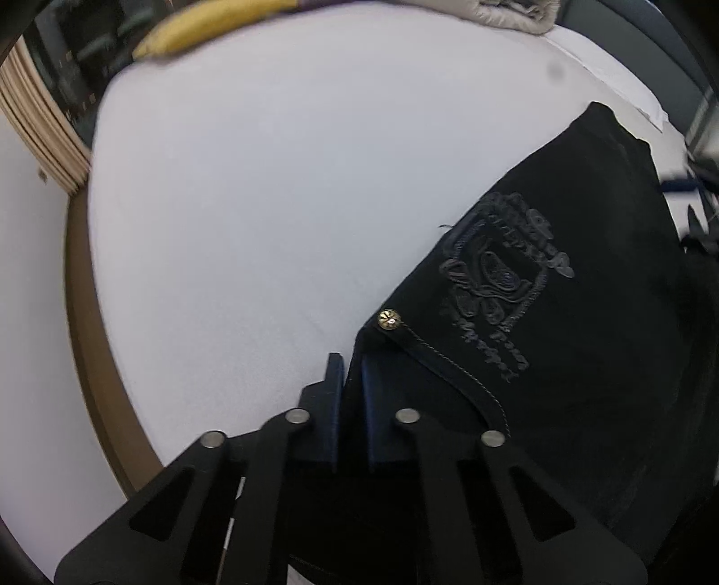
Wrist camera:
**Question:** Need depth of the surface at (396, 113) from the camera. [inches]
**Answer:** 8.2

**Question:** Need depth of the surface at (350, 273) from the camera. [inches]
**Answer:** 5.9

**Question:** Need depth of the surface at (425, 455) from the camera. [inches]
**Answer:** 2.4

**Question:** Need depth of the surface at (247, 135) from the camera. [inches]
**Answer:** 7.9

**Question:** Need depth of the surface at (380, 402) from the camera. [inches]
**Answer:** 3.3

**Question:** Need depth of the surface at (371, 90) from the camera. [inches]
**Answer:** 8.9

